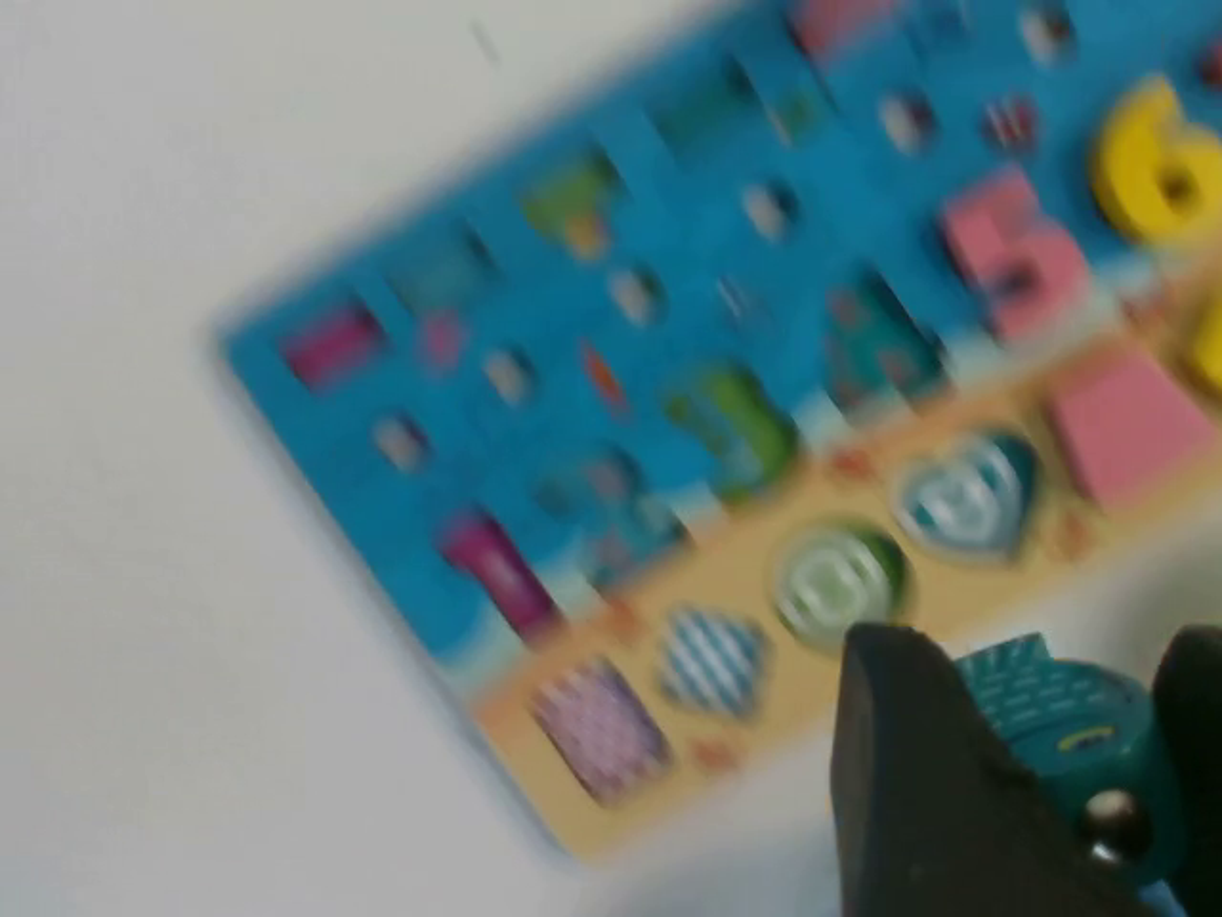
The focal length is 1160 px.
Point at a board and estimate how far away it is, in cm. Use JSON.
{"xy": [825, 333], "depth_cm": 29.7}
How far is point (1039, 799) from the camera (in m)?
0.08
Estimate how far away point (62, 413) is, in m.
0.31
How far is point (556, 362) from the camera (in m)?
0.30
